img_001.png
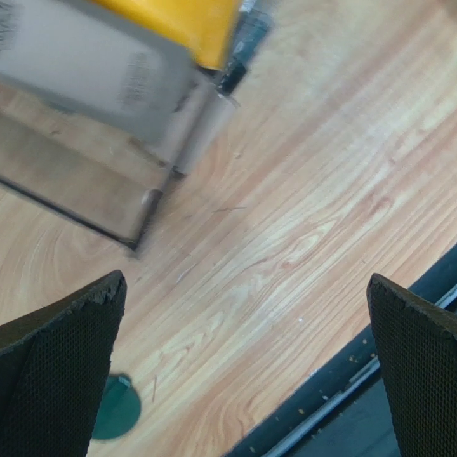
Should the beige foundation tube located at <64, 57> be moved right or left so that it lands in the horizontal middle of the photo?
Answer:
Right
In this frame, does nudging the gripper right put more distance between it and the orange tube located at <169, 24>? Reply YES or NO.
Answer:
YES
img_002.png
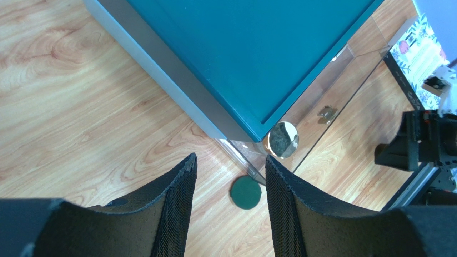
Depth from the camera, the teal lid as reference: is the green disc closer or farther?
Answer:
Farther
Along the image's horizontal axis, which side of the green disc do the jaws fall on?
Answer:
Left
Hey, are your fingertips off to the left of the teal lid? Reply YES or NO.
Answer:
YES
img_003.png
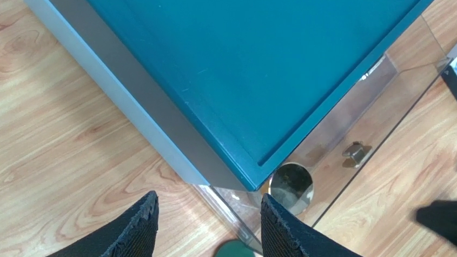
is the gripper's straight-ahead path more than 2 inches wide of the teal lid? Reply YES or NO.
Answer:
NO
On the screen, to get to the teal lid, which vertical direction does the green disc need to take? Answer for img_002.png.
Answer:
Up
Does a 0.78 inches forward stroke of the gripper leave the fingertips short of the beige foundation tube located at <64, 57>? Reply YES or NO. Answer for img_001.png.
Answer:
YES
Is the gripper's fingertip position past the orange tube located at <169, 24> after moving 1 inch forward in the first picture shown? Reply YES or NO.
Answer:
NO
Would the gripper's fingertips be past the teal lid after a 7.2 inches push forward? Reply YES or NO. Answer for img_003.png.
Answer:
YES
